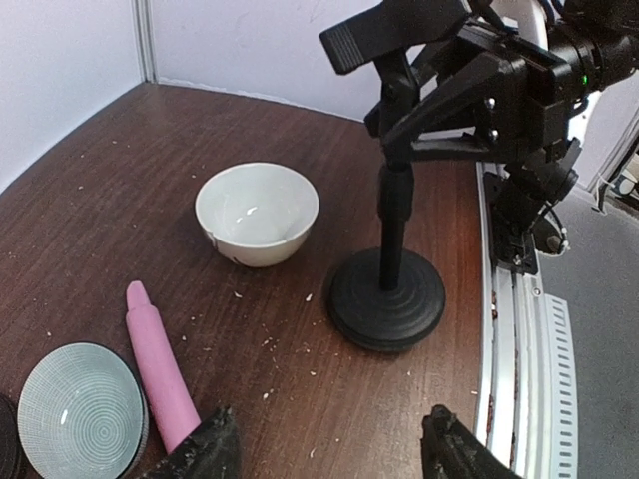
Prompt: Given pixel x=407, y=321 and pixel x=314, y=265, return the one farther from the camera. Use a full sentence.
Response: Between pixel x=314, y=265 and pixel x=407, y=321, the one that lies farther from the camera is pixel x=314, y=265.

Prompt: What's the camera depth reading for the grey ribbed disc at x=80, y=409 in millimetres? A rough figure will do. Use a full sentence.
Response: Relative to the camera, the grey ribbed disc at x=80, y=409 sits at a depth of 195 mm.

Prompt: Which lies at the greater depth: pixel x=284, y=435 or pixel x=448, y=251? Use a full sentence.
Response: Measured from the camera, the farther of pixel x=284, y=435 and pixel x=448, y=251 is pixel x=448, y=251.

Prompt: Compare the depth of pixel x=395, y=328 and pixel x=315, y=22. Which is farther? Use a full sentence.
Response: In this photo, of pixel x=395, y=328 and pixel x=315, y=22, the more distant one is pixel x=315, y=22.

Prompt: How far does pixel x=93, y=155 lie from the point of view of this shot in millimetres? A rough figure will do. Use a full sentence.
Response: The distance between the camera and pixel x=93, y=155 comes out to 427 mm.

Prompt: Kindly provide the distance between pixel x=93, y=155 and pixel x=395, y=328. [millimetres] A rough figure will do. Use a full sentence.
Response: From pixel x=93, y=155 to pixel x=395, y=328 it is 502 mm.

